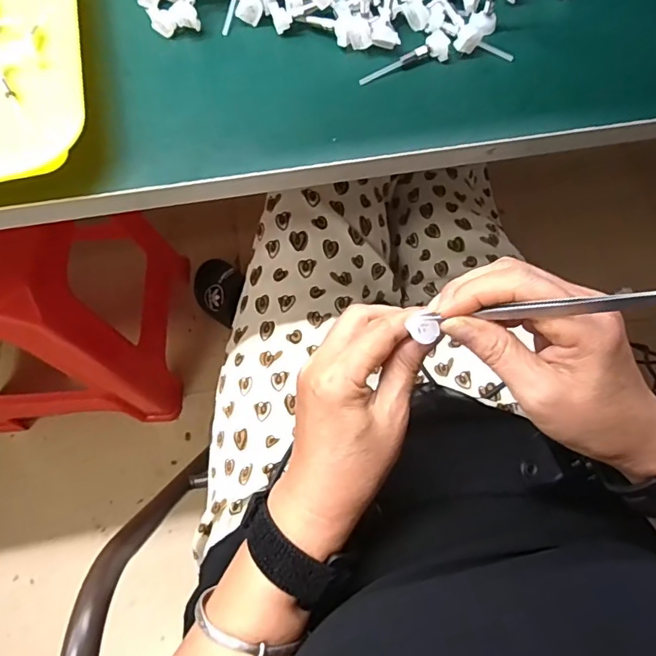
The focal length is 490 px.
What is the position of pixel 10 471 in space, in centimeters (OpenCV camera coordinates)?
(-58.6, 26.3, 95.4)

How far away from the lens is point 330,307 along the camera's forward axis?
457mm

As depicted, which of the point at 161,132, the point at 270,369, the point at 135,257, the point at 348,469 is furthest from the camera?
the point at 135,257

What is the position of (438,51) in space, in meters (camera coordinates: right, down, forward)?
(0.078, -0.196, 0.334)

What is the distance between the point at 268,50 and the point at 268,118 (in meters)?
0.066

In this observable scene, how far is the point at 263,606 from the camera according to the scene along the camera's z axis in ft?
0.871

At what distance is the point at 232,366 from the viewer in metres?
0.469

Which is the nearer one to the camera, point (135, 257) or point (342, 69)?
point (342, 69)

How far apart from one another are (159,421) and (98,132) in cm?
74.6

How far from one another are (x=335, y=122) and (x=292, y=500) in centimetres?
23.5

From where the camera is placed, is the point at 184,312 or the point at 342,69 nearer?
the point at 342,69

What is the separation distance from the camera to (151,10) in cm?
33.4

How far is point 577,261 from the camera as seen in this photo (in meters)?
1.054

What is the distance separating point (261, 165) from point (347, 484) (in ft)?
0.647

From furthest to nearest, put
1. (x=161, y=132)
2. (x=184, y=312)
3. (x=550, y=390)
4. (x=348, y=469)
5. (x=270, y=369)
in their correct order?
(x=184, y=312)
(x=270, y=369)
(x=161, y=132)
(x=348, y=469)
(x=550, y=390)

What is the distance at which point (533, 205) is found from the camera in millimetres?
1058

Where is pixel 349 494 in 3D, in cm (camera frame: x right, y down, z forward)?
(1.2, 8.8, 27.1)

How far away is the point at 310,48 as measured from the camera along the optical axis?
1.125 feet

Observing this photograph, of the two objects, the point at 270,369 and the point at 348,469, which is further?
the point at 270,369

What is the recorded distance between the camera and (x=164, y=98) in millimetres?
326

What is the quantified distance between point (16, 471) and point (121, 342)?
388 mm

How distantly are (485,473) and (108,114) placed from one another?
36.0 centimetres

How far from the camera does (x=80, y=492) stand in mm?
942
